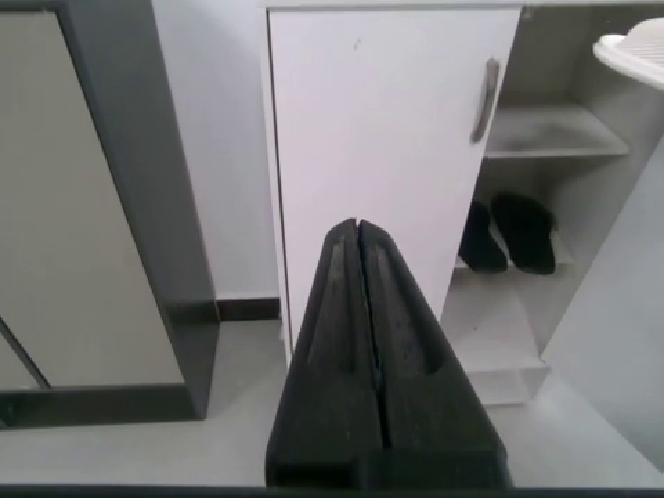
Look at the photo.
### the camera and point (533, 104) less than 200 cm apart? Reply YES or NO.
YES.

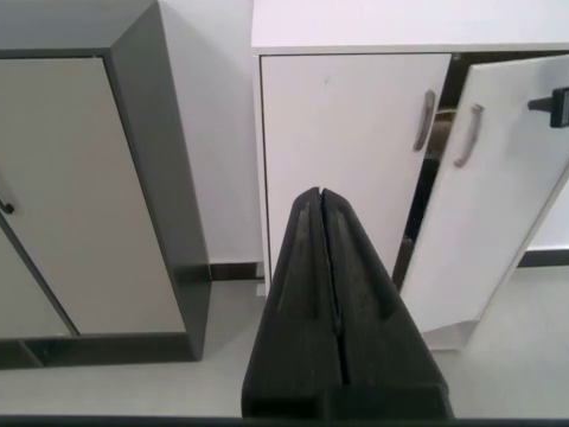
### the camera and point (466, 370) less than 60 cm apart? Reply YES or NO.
NO.

